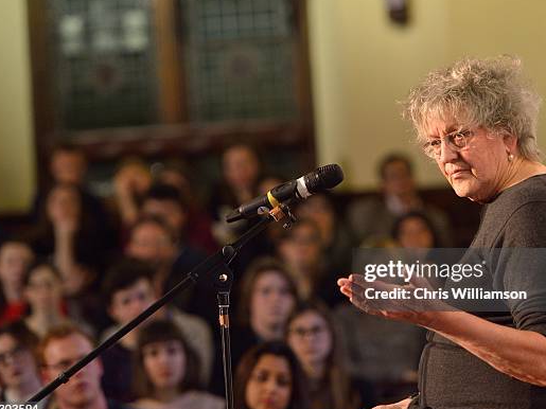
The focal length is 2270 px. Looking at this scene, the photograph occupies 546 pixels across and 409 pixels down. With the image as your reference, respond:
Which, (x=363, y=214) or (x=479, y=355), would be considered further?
(x=363, y=214)

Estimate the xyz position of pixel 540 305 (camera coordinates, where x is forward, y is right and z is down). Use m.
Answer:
(3.81, 0.45, 0.17)

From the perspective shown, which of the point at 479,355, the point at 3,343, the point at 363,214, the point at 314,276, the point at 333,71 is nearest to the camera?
the point at 479,355

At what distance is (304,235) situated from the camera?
33.0ft

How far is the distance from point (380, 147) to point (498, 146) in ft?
30.8

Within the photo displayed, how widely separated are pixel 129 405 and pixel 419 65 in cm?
652

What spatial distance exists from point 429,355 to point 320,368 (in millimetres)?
3675

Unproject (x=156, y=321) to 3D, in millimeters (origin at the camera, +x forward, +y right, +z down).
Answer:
(8144, -418, 420)

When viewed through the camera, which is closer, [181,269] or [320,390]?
[320,390]

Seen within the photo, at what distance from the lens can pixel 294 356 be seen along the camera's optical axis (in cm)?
728

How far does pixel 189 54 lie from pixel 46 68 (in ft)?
3.12

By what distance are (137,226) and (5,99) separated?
4.73 metres

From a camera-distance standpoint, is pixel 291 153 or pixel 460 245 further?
pixel 291 153

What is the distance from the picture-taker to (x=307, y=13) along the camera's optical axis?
1468 centimetres

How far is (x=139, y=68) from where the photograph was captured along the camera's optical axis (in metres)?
15.0

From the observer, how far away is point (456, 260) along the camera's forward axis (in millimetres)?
4255

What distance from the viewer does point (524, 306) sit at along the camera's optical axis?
385 cm

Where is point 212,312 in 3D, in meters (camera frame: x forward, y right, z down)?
(9.38, -0.25, 0.44)

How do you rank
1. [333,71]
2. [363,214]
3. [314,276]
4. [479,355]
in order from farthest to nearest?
[333,71]
[363,214]
[314,276]
[479,355]

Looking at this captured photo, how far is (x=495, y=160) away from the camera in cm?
414

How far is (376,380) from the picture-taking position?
8.15 meters

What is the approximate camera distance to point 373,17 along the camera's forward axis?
13630mm

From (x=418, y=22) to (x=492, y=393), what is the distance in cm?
952
